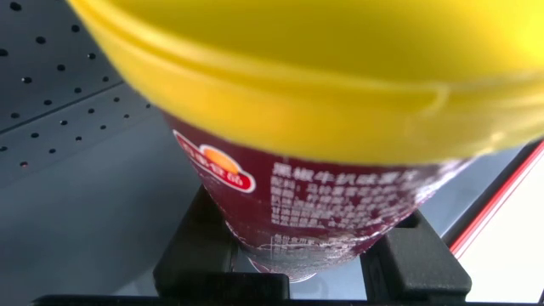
> Distance from camera: which is greater, the surface at [98, 290] or the surface at [136, 177]?
Looks like the surface at [136, 177].
> Of the two, the surface at [133, 113] and the surface at [39, 85], which is closest to the camera?
That's the surface at [39, 85].
> What is the distance between the camera and the surface at [470, 170]? Give it in mm. Roughly is fine.
About 302 millimeters.
> Camera distance of the surface at [151, 248]? Give it in mm. Roughly is fine.
Around 246 millimeters.
